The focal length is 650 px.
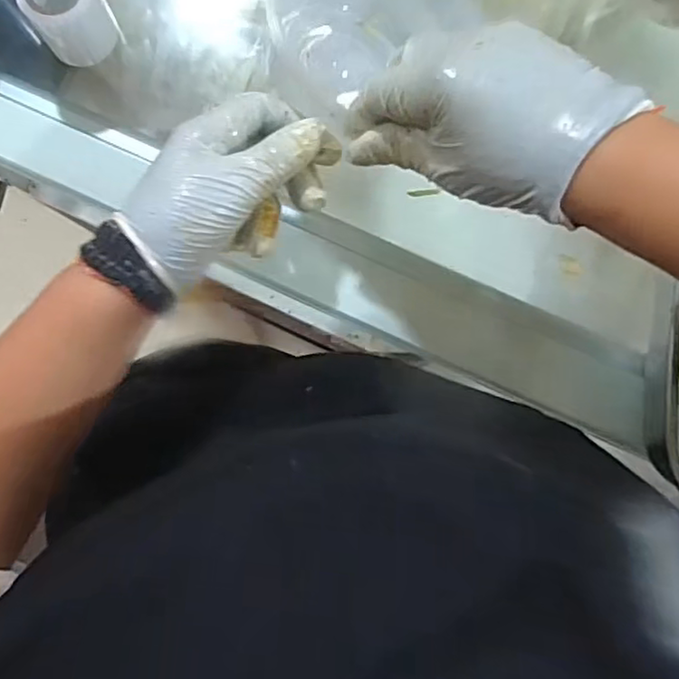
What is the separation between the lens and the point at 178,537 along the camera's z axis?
9.97 inches

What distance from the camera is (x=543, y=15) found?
22.70 inches

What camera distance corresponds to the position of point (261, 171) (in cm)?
31.8

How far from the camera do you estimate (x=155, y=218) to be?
0.997 ft

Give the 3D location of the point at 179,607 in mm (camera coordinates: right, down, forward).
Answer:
(-55, 87, 227)

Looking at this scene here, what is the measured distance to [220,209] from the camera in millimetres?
314

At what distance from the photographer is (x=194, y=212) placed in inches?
12.21

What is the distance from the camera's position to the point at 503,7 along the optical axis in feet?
1.905

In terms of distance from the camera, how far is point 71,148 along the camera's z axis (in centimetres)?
40.6

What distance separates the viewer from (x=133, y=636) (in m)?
0.213

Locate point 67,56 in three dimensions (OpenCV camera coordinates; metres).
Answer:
(-0.178, -0.186, 0.381)

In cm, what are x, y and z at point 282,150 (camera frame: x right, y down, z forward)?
(-3.0, -9.8, 32.0)

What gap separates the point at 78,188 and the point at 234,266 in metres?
0.127
